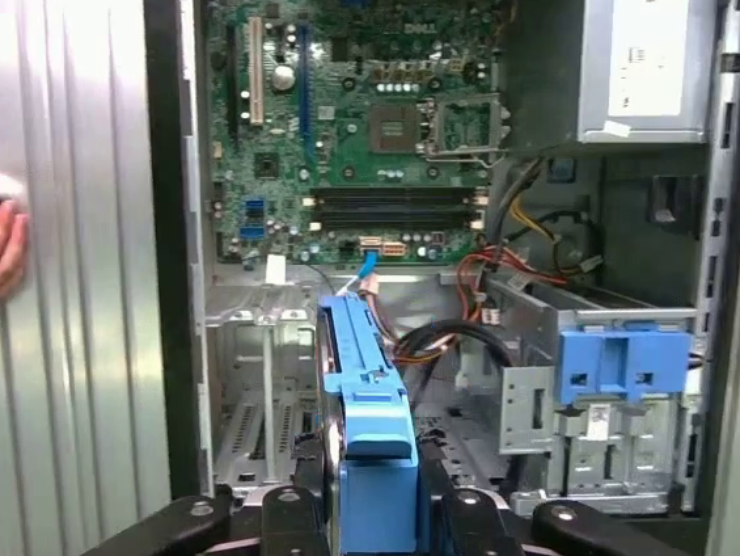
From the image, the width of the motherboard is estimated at 25.9 cm.
